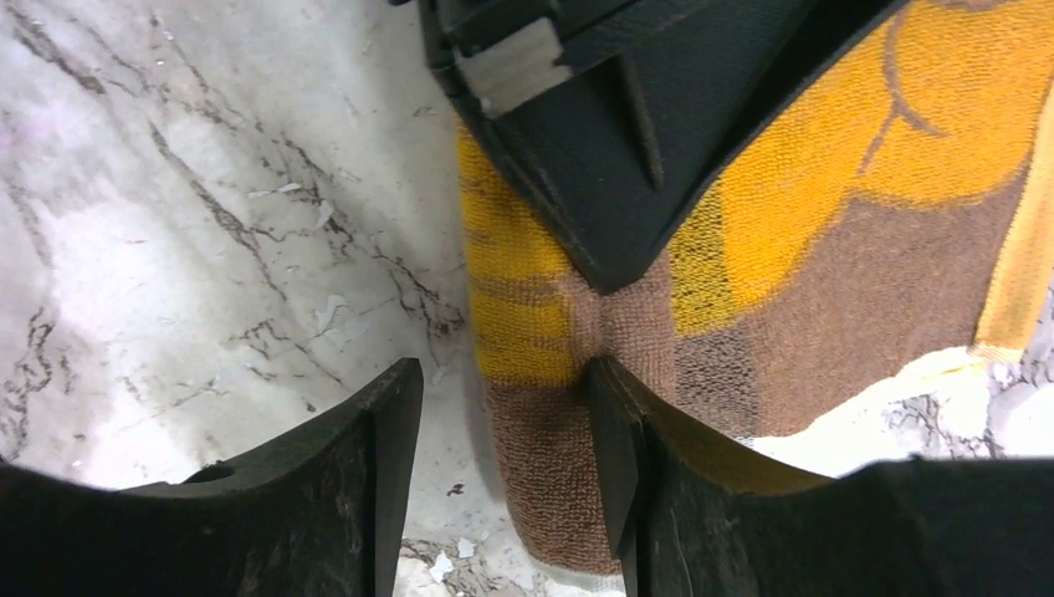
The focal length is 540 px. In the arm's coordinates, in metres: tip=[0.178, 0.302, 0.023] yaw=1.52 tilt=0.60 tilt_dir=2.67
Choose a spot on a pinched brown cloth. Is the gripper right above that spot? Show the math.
Pinched brown cloth: pixel (858, 255)
Spot straight below the gripper: (506, 368)
Offset right in the picture ~ 0.111 m
Offset up in the picture ~ 0.025 m
Picture right, in the arm's axes = (cos(yaw), sin(yaw)) = (cos(1.52), sin(1.52)) = (0.051, 0.999)
Picture up, in the arm's axes = (-sin(yaw), cos(yaw)) = (-0.999, 0.051)
Move = offset right * picture right + offset up * picture up = 0.111 * (0.051, 0.999) + 0.025 * (-0.999, 0.051) = (-0.019, 0.112) m
Target = tip + move = (0.178, 0.302) + (-0.019, 0.112) = (0.159, 0.414) m
Length of the move = sqrt((-0.019)**2 + 0.112**2) = 0.114 m
Lined up (within 0.02 m)? 0.114 >= 0.02, so no
